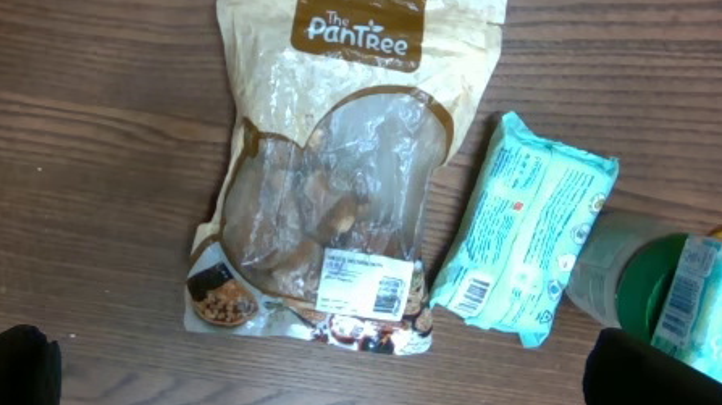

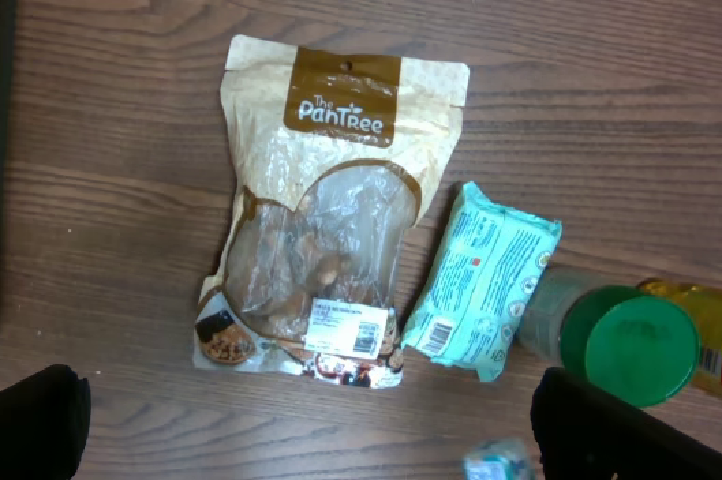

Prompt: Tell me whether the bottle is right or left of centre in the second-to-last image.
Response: Right.

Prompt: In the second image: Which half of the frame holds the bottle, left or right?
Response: Right.

